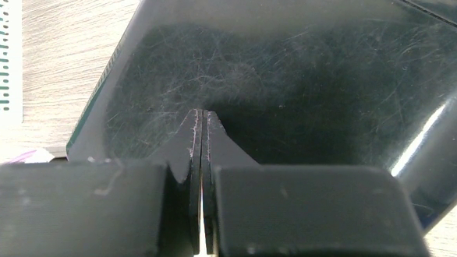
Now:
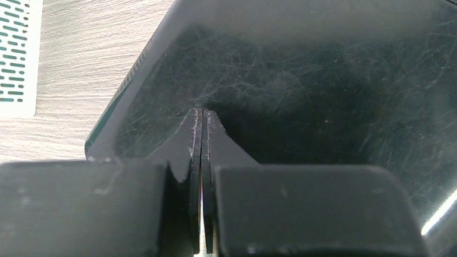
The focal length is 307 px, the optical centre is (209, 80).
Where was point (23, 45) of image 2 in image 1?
[4, 54]
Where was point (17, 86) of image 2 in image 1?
[2, 94]
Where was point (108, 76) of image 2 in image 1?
[92, 78]
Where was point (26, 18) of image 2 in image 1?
[5, 26]
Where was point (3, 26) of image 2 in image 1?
out of view
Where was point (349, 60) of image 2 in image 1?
[297, 48]
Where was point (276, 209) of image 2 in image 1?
on the gripper
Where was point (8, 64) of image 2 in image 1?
out of view
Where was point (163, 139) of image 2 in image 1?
[136, 134]
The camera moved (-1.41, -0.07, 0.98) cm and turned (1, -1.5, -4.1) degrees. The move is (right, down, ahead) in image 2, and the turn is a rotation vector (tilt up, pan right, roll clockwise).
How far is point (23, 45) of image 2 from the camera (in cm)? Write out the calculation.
Same point in image 1: (4, 54)
Lens distortion: small
Corrected for the turn = (4, 54) rotated by (-1, 1.5, 4.1) degrees = (18, 46)
Disparity in x = 18 − 23 = -5 px, too small to triangulate
Depth by eye ≈ 50.4 cm
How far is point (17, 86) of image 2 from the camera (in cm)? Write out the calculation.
Same point in image 1: (2, 94)
Lens distortion: small
Corrected for the turn = (2, 94) rotated by (-1, 1.5, 4.1) degrees = (13, 85)
Disparity in x = 13 − 17 = -4 px, too small to triangulate
Depth by eye ≈ 49.5 cm
